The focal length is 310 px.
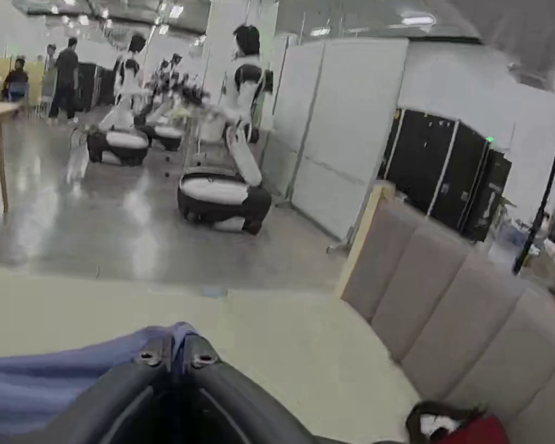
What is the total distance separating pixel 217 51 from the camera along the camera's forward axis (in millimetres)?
4819

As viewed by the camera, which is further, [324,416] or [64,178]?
[64,178]

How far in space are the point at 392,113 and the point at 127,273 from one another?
7.011 feet

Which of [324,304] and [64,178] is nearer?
[324,304]

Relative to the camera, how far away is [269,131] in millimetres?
3572

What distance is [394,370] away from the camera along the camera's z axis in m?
0.698

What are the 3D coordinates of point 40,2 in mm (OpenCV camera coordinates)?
(-4836, -5044, 4159)

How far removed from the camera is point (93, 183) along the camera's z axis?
246.9 centimetres

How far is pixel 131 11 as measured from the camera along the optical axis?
5402 millimetres

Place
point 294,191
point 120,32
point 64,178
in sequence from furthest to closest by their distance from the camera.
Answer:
point 120,32
point 294,191
point 64,178

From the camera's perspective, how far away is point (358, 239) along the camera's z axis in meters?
0.953

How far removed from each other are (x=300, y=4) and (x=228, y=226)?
6587mm

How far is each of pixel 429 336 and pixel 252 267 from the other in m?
1.393

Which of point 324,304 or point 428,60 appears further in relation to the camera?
point 428,60

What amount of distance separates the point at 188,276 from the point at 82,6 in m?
7.023

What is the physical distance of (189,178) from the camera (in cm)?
224.6

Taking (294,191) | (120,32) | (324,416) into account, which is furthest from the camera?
(120,32)

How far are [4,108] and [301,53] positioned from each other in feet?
9.681

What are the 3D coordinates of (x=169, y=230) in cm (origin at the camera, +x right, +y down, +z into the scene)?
(-75.3, 6.0, 205.6)

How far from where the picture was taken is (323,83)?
9.313 feet

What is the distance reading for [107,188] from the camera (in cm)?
245.2

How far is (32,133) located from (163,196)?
3.117 meters

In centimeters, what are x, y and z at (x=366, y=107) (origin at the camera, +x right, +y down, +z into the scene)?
(77.7, -91.6, 242.0)
